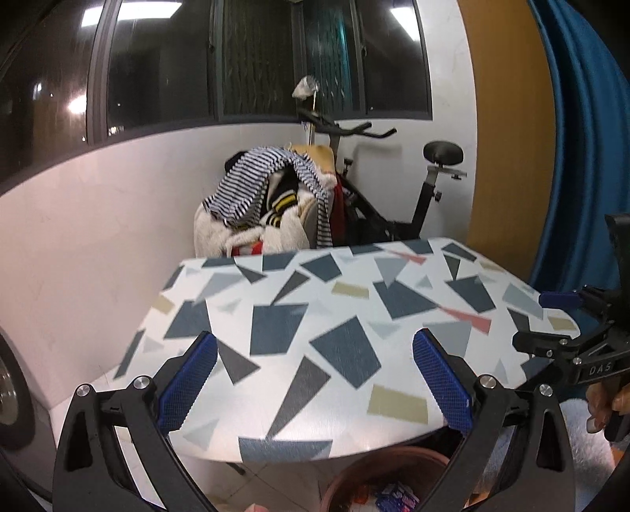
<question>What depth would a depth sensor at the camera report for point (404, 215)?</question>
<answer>143.3 cm.</answer>
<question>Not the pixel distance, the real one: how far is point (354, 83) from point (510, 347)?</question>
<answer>185.2 cm.</answer>
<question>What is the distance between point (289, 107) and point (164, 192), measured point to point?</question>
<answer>128.1 cm.</answer>
